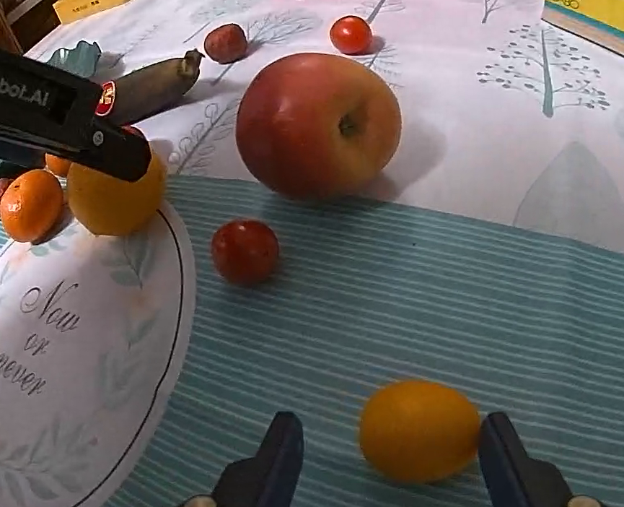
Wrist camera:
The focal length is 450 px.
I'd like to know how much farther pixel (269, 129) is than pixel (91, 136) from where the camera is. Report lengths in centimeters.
2.7
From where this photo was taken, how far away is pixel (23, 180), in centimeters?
23.0
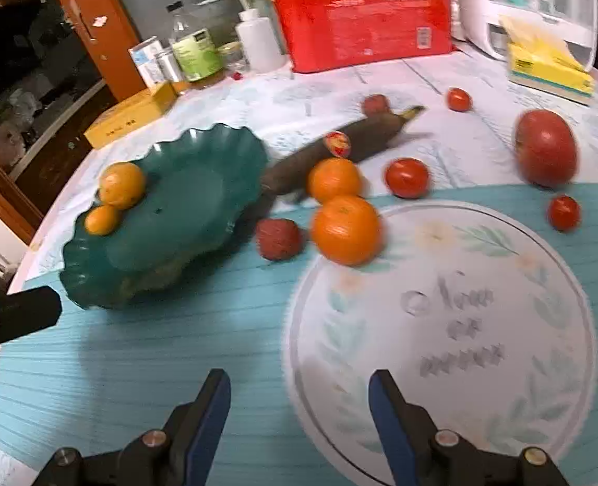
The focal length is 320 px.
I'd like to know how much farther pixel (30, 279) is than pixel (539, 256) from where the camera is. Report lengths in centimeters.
15.3
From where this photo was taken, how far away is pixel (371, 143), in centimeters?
26.3
